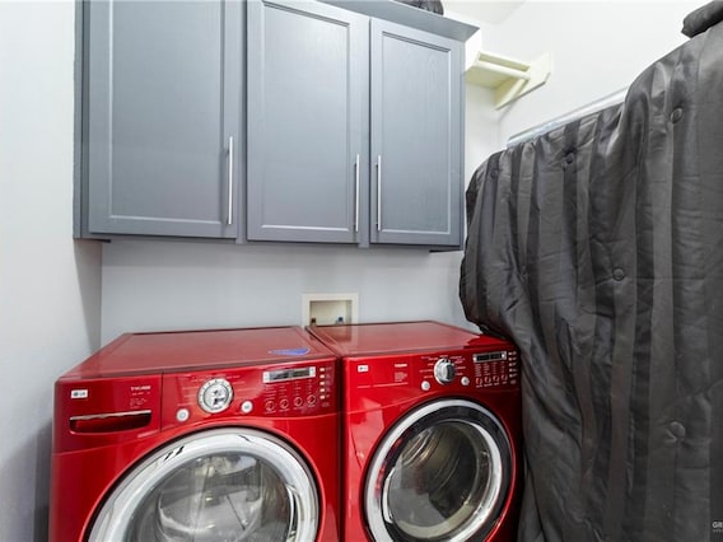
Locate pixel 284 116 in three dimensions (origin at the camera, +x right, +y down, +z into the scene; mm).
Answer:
(-284, -579, 1320)

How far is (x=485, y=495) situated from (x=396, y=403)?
49cm

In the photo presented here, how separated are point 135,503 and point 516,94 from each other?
229cm

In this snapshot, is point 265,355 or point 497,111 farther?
point 497,111

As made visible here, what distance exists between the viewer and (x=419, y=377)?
1060 mm

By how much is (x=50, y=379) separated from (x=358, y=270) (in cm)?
118

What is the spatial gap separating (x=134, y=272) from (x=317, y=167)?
882 mm

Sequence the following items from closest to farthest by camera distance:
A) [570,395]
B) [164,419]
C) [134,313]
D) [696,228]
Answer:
[696,228] < [164,419] < [570,395] < [134,313]

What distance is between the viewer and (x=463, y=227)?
5.24ft

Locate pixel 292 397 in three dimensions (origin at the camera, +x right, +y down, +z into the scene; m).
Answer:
(-0.19, 0.35, 0.96)

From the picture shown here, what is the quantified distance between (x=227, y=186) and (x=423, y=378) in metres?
0.94

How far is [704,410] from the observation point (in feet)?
2.31

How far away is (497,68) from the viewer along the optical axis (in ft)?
5.81

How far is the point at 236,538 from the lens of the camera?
1018mm

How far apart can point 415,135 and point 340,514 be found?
1.40 meters

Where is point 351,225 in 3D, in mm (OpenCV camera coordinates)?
(-35, -184, 1419)

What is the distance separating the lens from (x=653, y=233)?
2.59ft

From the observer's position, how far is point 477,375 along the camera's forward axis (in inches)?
44.1

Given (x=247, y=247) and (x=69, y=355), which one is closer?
(x=69, y=355)

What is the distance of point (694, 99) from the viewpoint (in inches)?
28.3

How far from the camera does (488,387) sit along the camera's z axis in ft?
3.71

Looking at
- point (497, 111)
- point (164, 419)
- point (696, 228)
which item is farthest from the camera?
point (497, 111)
